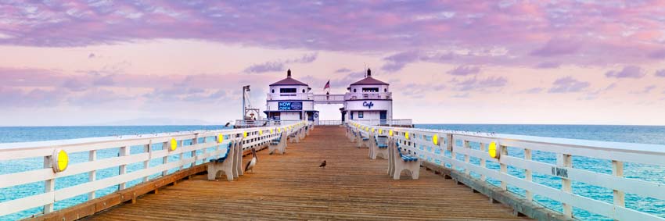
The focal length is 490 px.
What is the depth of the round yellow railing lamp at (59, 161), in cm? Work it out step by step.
Endpoints: (60, 149), (60, 172)
Physical size ≈ 27.0 cm
Size in the image = 172 - 149 = 23 px
Distance = focal length * physical size / size in the image = 490 * 27.0 / 23 = 575.2 cm
